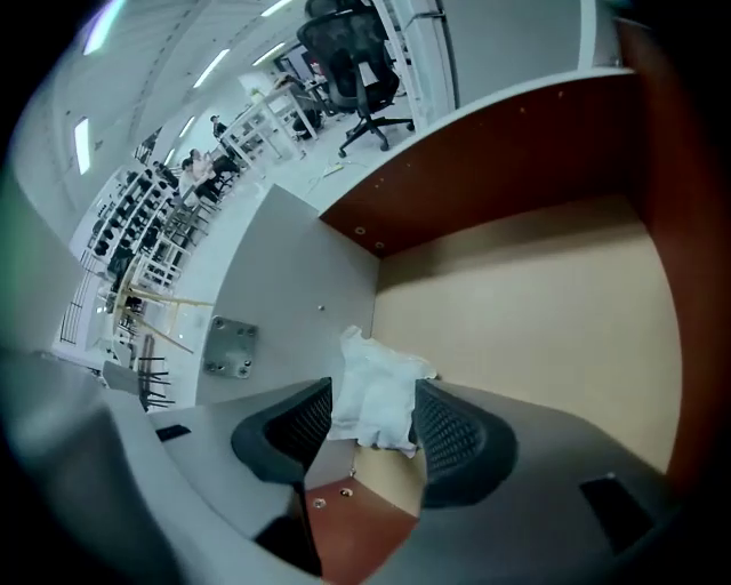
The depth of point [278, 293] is fourteen centimetres.
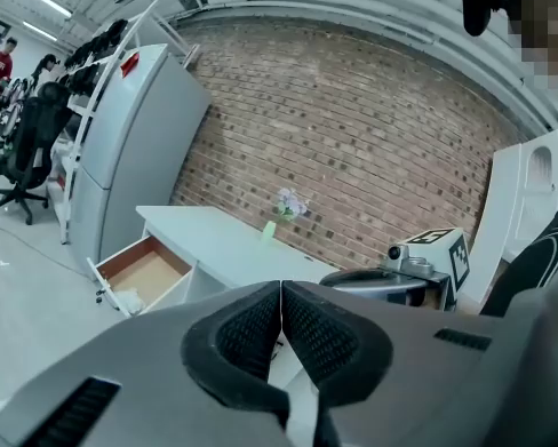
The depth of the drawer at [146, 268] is seventy-one centimetres.
